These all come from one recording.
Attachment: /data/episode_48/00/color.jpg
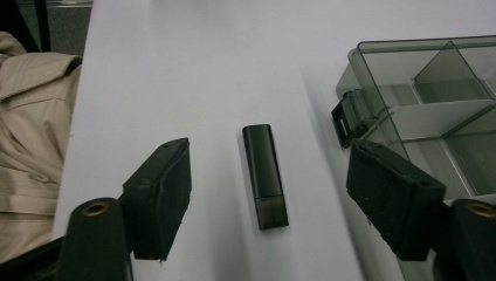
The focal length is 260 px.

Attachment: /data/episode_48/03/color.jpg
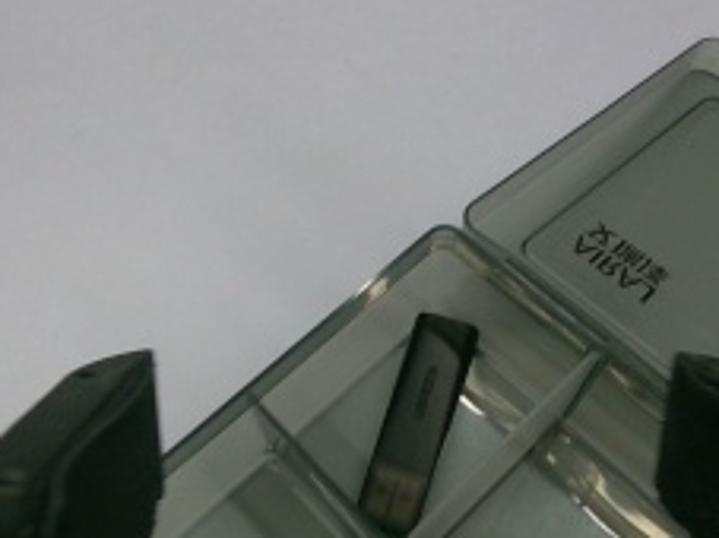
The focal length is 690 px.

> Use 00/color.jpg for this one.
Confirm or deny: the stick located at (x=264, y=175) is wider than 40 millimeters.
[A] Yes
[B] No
[B] No
